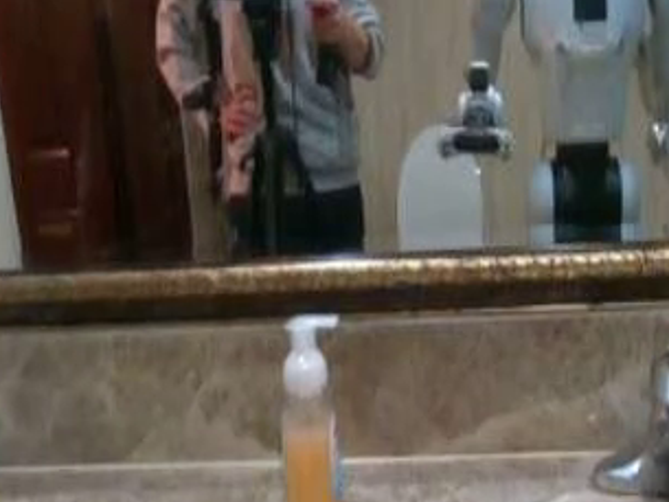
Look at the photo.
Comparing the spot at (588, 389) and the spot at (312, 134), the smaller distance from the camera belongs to the spot at (588, 389).
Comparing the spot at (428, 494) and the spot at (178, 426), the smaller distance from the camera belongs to the spot at (428, 494).
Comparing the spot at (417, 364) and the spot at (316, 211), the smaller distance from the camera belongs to the spot at (417, 364).
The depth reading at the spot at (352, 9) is 1541mm.
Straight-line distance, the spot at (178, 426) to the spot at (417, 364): 232mm.
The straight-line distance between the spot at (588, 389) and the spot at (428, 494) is 165mm.
